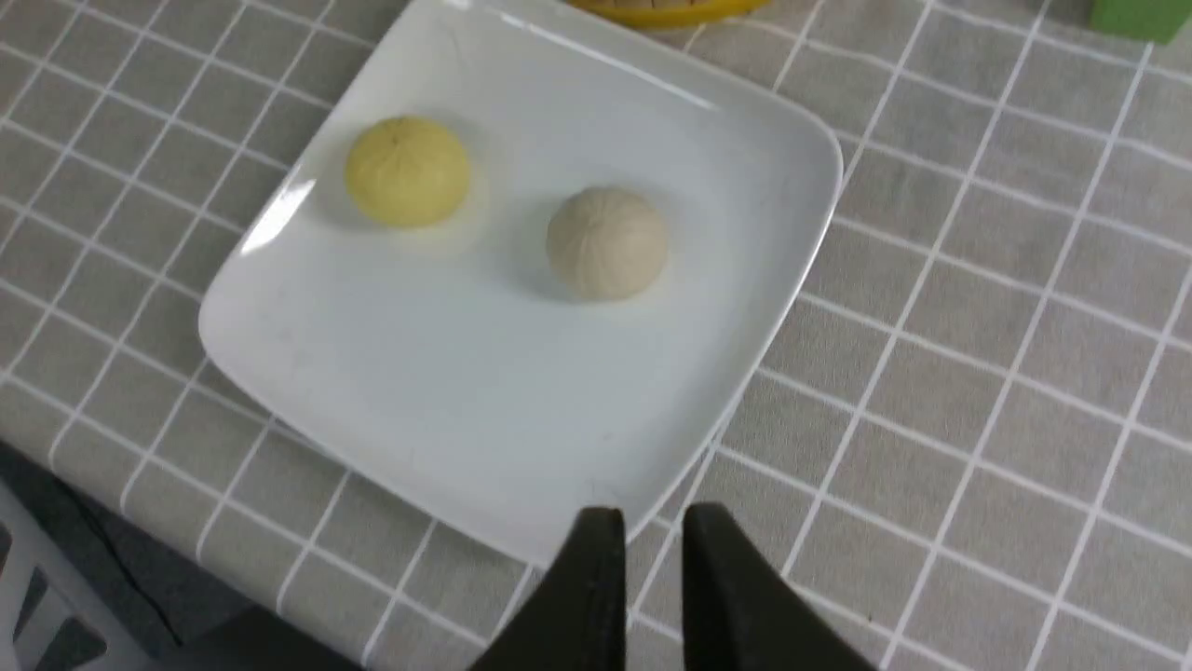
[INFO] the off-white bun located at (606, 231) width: 5.2 cm.
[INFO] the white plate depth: 38.2 cm.
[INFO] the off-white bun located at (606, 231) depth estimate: 35.2 cm.
